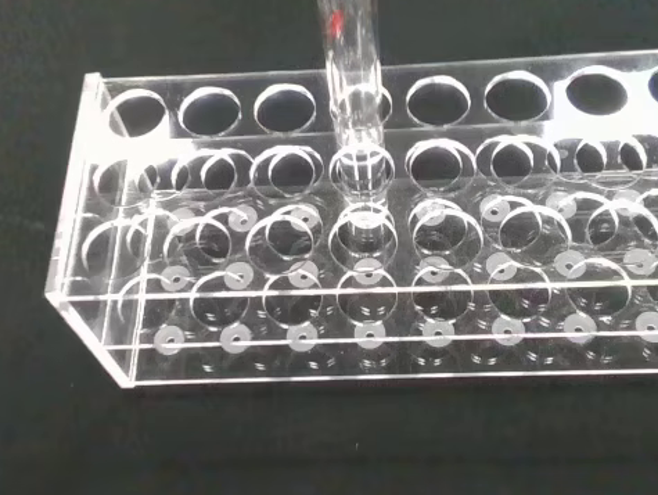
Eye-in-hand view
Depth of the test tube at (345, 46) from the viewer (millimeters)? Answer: around 237 millimeters
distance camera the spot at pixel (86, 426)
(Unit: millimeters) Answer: around 297 millimeters
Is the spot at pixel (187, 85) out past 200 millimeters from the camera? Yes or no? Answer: yes
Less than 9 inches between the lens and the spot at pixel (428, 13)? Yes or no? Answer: no
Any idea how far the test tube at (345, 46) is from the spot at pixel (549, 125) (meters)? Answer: around 0.069 meters
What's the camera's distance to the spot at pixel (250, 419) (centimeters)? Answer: around 29.3 centimeters
